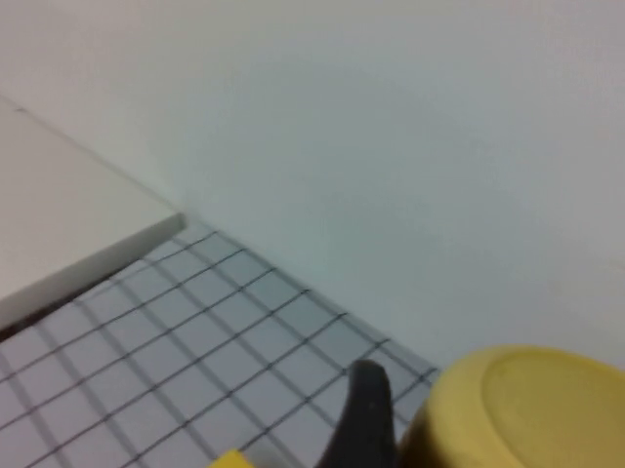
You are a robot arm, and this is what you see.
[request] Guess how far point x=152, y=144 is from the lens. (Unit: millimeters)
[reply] 608 mm
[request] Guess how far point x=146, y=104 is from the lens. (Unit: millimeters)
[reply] 574 mm
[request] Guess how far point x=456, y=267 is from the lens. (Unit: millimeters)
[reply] 386 mm
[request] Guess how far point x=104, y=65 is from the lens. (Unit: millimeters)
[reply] 595 mm
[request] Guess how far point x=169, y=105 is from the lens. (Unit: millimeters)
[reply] 546 mm
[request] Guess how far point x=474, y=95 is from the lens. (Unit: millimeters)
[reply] 314 mm
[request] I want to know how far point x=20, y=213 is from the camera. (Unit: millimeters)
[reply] 652 mm
